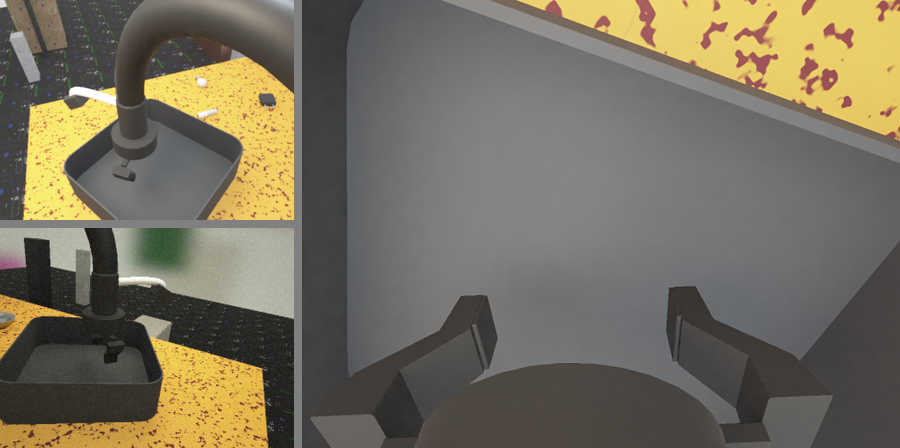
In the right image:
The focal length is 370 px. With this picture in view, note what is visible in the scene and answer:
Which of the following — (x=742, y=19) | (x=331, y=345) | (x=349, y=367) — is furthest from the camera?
(x=349, y=367)

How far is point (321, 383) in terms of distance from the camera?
19.0 cm

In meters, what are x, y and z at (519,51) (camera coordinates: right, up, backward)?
(-0.030, 0.064, -0.137)

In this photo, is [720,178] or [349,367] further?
[349,367]

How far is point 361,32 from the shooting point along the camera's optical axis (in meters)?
0.13

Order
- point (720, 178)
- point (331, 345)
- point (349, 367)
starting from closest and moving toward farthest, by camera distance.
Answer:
1. point (720, 178)
2. point (331, 345)
3. point (349, 367)

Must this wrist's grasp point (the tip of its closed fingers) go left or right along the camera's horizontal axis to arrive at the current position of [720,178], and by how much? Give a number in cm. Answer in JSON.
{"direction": "right", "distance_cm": 6.0}

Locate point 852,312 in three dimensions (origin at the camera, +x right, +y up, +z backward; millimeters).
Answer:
(130, -46, -192)

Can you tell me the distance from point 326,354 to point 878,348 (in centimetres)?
26.8

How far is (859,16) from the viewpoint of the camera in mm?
135

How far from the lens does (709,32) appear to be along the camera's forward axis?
13.7 centimetres

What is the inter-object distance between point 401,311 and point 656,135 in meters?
0.16

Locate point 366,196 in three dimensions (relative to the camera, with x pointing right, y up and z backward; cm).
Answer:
(-10.3, 1.2, -16.4)

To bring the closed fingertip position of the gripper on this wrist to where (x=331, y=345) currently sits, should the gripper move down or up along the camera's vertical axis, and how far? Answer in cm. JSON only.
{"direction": "down", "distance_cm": 2.7}

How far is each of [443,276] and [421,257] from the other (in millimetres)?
15

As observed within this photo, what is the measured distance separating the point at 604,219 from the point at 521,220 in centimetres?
3.9

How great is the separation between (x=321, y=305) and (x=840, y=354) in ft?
0.83

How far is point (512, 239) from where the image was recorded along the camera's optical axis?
0.18 meters

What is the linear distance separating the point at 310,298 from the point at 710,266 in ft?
0.59

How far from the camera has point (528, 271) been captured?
18.5 cm

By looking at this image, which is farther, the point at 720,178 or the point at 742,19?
the point at 720,178

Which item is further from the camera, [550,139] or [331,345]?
[331,345]

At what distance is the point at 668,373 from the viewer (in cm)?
22.2

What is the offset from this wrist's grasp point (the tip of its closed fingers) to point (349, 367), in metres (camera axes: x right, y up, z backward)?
(-0.139, -0.049, -0.072)

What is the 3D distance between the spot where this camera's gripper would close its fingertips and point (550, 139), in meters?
0.07

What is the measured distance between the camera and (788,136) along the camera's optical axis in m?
0.15

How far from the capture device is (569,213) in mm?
169
